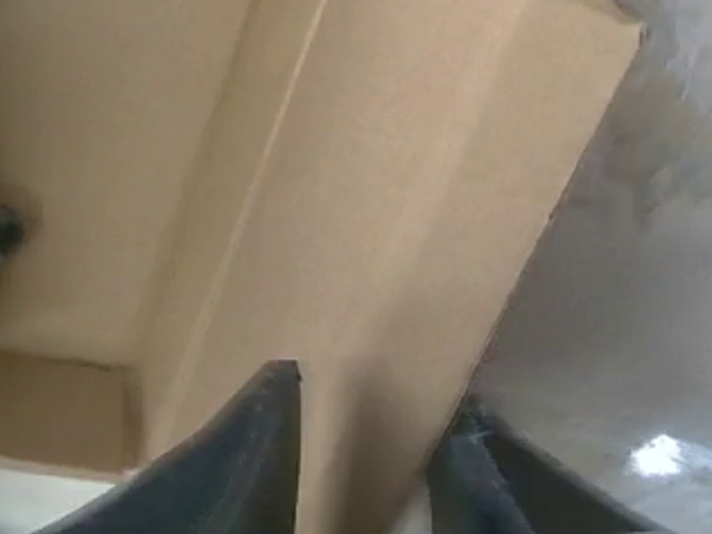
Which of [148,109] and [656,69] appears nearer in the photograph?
[656,69]

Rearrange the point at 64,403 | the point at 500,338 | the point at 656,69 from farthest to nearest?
1. the point at 64,403
2. the point at 500,338
3. the point at 656,69

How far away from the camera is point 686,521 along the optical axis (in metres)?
0.209

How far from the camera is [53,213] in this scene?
0.262 m

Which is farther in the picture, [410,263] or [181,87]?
[181,87]

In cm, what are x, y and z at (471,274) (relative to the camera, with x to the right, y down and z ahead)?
(1.4, 0.1, 10.5)

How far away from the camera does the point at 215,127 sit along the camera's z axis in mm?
247

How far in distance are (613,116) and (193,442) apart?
14.4cm

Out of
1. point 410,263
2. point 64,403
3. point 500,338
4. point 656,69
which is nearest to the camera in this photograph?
point 410,263

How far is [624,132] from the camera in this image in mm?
209

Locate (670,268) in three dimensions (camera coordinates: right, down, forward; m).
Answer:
(0.073, 0.000, 0.206)

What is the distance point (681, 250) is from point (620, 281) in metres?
0.016

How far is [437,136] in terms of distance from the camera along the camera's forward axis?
11.1cm

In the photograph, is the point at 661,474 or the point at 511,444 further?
the point at 661,474

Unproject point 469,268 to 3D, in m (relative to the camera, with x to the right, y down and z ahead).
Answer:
(0.013, 0.000, 0.105)

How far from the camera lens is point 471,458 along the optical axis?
9.9cm

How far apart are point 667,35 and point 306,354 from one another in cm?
11.6

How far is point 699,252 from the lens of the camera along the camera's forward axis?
0.202m

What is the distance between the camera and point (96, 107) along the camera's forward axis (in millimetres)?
246

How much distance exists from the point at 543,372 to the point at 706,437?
42mm

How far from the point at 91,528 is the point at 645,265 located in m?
0.162

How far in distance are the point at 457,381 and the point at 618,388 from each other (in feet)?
0.386

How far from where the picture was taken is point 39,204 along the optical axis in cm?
26.0
